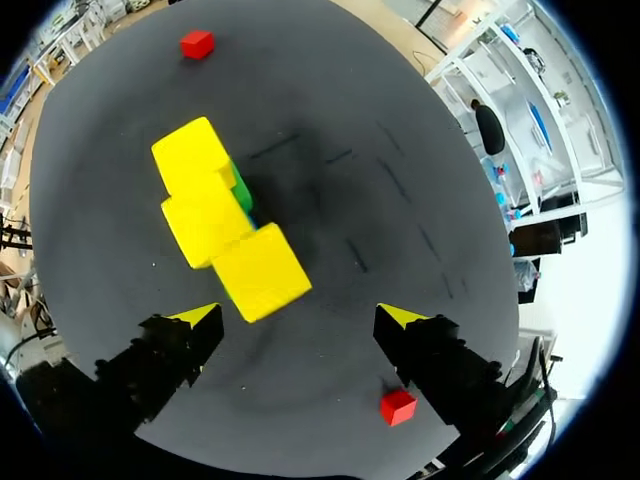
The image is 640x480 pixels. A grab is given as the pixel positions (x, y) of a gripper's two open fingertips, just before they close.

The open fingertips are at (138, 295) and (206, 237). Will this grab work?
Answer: No

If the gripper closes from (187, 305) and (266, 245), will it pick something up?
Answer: No

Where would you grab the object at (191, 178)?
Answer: [[180, 255], [263, 198]]

